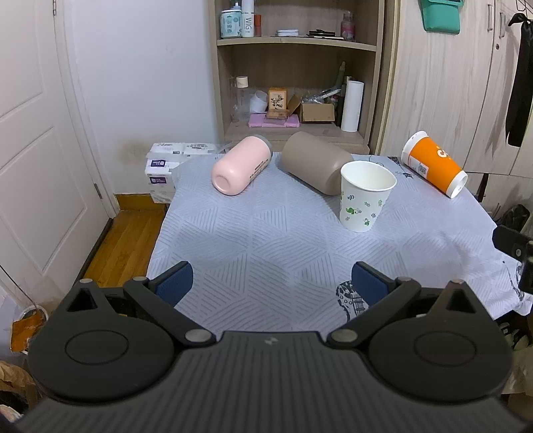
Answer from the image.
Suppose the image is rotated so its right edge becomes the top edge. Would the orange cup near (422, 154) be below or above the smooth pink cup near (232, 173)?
above
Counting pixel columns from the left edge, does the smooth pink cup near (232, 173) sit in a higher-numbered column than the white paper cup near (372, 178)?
no
